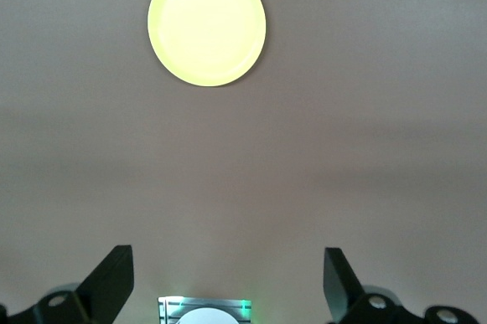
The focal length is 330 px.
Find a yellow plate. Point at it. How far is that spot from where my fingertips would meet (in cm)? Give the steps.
Where the fingertips would meet: pixel (232, 255), depth ≈ 16.4 cm
Yellow plate: pixel (205, 17), depth ≈ 51.5 cm
Forward = object depth - fingertip depth = 51.5 - 16.4 = 35.1 cm
Right of the fingertips ≈ -6.5 cm
Down from the fingertips ≈ -25.2 cm
Straight-line distance = √(forward² + right² + down²) = √(35.1² + (-6.5)² + (-25.2)²) = 43.7 cm
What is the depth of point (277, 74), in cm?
54.3
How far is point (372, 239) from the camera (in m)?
0.63
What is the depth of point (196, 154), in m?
0.58
